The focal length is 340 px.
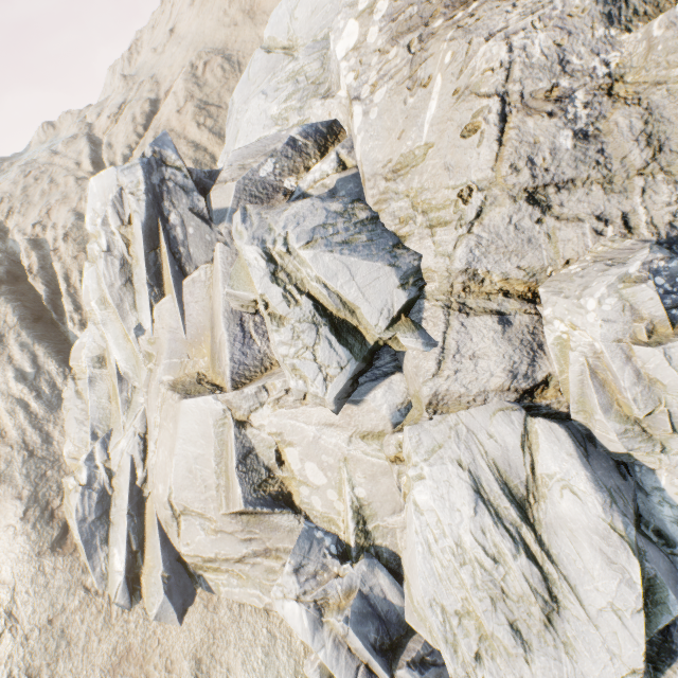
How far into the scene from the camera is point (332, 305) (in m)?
9.11

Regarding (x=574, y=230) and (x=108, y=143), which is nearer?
(x=574, y=230)

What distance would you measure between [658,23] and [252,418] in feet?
43.6

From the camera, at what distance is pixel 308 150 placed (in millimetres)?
10906

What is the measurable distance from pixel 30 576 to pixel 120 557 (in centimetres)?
429

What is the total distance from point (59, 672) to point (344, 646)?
10.8 metres

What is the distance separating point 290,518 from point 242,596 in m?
3.81

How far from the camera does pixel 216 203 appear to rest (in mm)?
11727

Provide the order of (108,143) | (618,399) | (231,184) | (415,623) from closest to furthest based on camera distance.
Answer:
(618,399) → (415,623) → (231,184) → (108,143)

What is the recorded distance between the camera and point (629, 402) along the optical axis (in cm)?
650

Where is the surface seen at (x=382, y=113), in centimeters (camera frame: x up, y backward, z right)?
(623, -938, 122)

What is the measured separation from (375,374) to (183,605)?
1102 centimetres

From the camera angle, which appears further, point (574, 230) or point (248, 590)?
point (248, 590)

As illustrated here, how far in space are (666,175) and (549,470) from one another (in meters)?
6.57

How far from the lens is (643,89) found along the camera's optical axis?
22.5 feet

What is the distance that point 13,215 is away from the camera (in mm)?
26188

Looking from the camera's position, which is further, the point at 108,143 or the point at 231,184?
the point at 108,143

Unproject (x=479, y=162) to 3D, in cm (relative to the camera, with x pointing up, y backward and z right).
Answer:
(407, -783, 324)

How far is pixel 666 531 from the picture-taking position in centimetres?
704

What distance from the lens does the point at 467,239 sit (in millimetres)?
8008

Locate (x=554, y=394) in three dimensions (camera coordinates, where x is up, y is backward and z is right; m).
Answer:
(-1.28, -7.82, 4.97)

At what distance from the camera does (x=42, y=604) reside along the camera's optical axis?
43.2ft

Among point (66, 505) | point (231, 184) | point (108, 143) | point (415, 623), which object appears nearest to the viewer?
point (415, 623)
